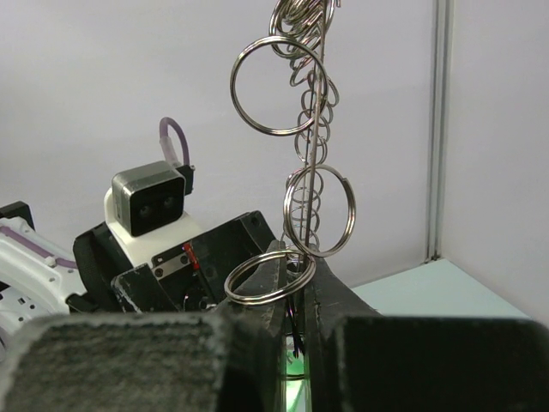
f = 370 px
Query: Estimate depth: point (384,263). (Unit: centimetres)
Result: ~98 centimetres
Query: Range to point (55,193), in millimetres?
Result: ~706 millimetres
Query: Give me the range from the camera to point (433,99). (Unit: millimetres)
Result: ~830 millimetres
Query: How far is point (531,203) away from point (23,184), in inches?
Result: ~37 inches
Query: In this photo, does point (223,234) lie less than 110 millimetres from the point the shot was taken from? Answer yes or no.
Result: No
